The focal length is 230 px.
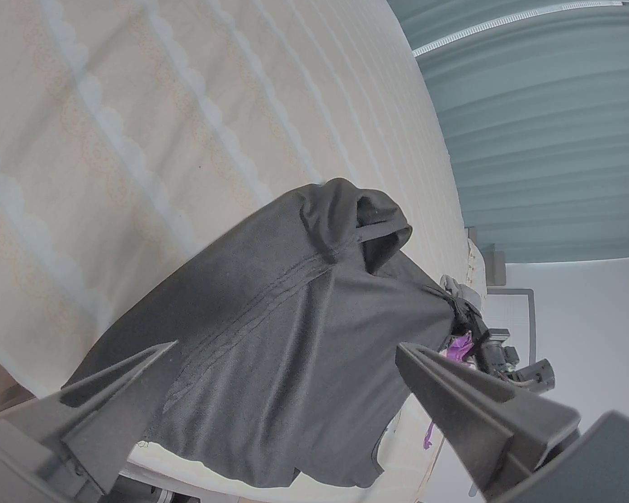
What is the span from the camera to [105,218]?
105 mm

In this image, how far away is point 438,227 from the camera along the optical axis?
0.707 m

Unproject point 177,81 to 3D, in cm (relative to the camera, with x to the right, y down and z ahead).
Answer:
(-10.1, -12.8, 13.1)

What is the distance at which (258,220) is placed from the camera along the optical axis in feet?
0.606

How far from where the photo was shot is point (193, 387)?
140 millimetres

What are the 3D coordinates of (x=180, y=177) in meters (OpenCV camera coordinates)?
(-0.092, -0.050, 0.140)

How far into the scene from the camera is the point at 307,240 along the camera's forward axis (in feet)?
0.742

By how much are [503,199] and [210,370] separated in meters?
1.917

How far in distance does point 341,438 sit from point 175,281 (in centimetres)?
31.1

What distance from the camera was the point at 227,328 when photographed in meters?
0.163

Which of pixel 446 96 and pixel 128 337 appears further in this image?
pixel 446 96

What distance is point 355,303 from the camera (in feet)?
0.981

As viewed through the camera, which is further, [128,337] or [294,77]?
[294,77]

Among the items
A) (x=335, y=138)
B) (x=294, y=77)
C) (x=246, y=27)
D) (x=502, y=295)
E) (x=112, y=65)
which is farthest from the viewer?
(x=502, y=295)

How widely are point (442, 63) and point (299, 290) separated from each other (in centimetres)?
156.0

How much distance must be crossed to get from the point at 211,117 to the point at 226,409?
233 millimetres

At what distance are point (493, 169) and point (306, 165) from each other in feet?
5.407

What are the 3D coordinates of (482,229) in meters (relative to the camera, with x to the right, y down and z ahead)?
(1.325, -0.155, 1.630)

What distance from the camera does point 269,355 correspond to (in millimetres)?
192

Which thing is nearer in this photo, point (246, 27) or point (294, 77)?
point (246, 27)

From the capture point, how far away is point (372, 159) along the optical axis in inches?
14.05

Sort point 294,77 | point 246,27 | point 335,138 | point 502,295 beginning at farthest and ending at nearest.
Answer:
point 502,295 > point 335,138 > point 294,77 > point 246,27

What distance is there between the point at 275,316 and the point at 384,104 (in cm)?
46.2
